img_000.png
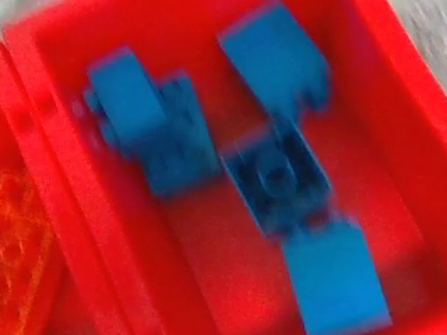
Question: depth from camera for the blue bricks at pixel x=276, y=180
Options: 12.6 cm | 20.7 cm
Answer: 20.7 cm

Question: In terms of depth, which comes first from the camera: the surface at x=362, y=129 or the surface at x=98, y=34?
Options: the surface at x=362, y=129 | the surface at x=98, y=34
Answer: the surface at x=98, y=34

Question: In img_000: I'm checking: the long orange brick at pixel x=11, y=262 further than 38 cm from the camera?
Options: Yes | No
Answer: No

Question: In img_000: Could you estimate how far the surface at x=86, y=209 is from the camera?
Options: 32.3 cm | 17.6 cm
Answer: 17.6 cm

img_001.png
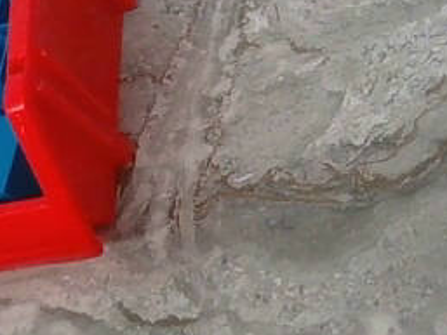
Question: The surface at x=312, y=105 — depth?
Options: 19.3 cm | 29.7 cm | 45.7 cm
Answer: 29.7 cm

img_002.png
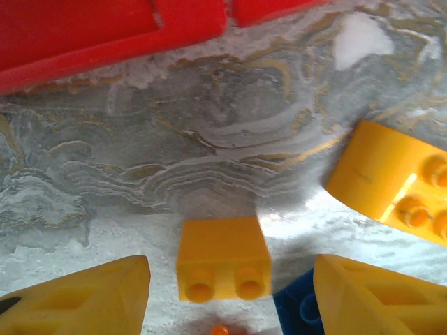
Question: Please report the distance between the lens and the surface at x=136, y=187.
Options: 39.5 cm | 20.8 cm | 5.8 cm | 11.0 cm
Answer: 11.0 cm

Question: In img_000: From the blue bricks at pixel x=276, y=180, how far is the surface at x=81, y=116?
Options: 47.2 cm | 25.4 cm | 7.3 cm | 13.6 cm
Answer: 7.3 cm

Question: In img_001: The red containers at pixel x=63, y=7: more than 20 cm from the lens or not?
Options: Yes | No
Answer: Yes

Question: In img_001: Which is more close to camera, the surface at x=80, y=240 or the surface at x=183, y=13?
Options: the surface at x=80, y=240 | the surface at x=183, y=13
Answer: the surface at x=80, y=240

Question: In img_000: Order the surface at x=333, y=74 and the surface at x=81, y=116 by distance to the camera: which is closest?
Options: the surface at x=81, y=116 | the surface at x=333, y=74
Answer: the surface at x=81, y=116

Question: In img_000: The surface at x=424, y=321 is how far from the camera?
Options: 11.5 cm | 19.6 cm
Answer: 19.6 cm

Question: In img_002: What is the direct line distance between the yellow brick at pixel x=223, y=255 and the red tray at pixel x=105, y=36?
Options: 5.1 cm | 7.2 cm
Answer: 7.2 cm

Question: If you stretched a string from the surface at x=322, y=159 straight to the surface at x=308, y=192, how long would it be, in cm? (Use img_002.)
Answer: 1.5 cm

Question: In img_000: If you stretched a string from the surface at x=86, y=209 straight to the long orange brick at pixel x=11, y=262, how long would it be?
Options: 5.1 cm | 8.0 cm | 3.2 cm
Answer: 8.0 cm

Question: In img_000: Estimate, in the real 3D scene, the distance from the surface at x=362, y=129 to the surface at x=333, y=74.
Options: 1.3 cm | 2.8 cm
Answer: 2.8 cm

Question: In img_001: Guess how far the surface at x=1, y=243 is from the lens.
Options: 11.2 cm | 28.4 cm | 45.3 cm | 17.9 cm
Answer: 28.4 cm

